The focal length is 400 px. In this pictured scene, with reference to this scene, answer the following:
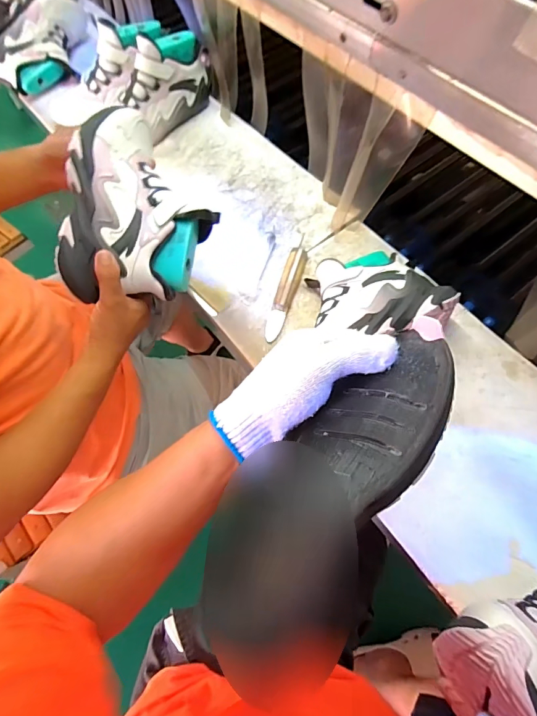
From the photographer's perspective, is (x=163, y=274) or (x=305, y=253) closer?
(x=163, y=274)

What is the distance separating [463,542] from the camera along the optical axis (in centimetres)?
46.2

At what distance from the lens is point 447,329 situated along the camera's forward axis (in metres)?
0.57

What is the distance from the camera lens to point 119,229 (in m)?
0.48

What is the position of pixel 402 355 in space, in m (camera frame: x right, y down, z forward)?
(0.103, -0.002, 0.311)

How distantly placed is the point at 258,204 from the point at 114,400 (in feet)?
1.33

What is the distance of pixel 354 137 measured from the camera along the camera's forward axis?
22.69 inches

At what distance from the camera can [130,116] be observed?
0.53m

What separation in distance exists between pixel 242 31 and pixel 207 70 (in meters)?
0.17

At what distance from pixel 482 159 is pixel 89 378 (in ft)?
1.67

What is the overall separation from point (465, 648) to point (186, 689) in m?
0.33

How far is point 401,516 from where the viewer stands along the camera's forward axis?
47.2 centimetres

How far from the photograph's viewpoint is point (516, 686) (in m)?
0.24

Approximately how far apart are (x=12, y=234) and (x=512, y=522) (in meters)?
1.20

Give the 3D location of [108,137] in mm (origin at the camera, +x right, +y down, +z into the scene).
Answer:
(-190, -262, 481)

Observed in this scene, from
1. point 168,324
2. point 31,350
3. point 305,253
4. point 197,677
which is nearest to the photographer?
point 197,677

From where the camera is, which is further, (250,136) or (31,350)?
(250,136)

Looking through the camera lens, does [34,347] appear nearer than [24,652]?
No

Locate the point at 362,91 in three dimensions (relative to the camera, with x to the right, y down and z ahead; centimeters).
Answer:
(12.2, -34.7, 52.4)

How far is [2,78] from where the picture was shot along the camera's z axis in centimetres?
82.4

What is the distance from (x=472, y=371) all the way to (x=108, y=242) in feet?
1.61

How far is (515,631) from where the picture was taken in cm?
25.9

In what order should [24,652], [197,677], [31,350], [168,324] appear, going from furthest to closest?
[168,324] → [31,350] → [197,677] → [24,652]
